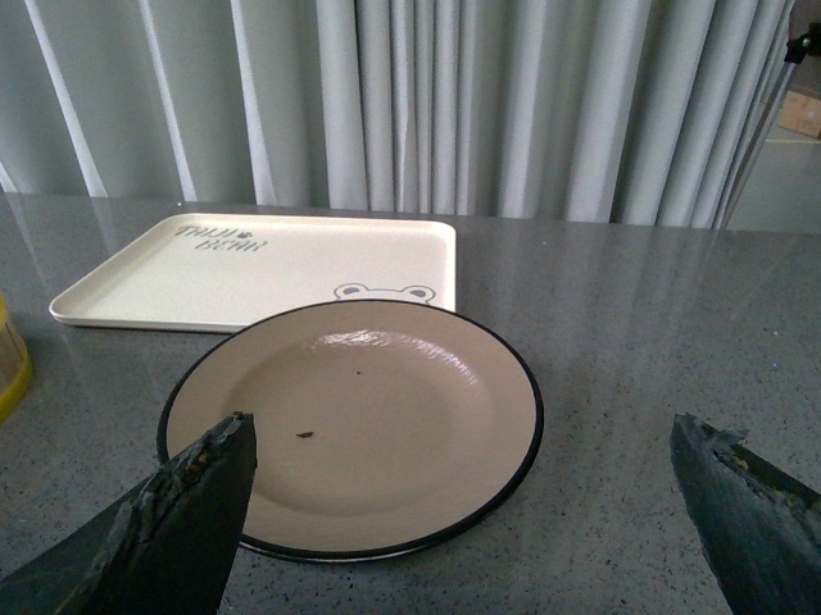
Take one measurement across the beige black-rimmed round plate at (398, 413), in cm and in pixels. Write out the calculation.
Actual size: about 21.2 cm
Edges: (159, 448), (543, 413)
Size in the image = sqrt((543 - 159)^2 + (448 - 413)^2) = 386 px
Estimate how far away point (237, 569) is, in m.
0.262
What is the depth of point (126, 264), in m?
0.557
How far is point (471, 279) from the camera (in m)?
0.550
